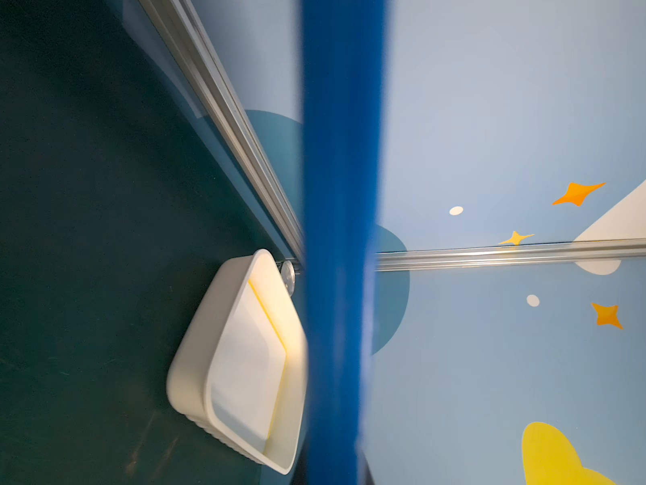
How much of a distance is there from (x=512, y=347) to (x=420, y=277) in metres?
0.23

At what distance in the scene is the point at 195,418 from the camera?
28.7 cm

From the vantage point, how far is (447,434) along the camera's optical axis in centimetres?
49.6

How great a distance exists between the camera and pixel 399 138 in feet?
1.33

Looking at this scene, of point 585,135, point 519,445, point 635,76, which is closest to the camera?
point 635,76

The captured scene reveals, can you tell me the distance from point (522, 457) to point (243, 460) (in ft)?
1.62

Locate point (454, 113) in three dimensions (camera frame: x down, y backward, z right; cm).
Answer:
(-15.8, -36.4, 17.4)

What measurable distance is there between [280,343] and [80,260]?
398 mm

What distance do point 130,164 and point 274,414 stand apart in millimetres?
464

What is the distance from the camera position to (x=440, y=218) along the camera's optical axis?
0.55 m

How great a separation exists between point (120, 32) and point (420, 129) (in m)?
0.36

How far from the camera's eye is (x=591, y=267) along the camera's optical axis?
1.899 ft

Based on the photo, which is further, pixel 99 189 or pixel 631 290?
pixel 631 290

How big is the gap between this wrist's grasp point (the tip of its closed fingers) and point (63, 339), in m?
0.24

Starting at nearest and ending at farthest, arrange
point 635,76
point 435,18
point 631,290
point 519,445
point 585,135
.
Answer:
point 435,18 < point 635,76 < point 585,135 < point 519,445 < point 631,290

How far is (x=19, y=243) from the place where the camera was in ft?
0.65

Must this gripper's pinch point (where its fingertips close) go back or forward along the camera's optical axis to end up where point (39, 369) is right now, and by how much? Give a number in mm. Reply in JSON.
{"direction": "forward", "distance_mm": 108}

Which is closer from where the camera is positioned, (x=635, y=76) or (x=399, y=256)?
(x=635, y=76)

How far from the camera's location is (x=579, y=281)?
572 mm

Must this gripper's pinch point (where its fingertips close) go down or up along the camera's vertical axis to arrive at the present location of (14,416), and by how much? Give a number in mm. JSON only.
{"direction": "down", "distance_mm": 55}

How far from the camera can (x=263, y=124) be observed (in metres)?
0.40

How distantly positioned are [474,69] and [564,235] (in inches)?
17.84

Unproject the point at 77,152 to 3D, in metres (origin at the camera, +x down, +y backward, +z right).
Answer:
(-0.071, -0.239, -0.207)

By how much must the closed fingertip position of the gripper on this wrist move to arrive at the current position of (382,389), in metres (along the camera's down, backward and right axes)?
(0.236, -0.464, 0.123)

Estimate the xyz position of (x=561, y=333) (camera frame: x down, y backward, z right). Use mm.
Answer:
(175, -532, 490)

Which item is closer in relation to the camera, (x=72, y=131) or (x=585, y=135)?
(x=72, y=131)

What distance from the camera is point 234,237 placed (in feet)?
1.50
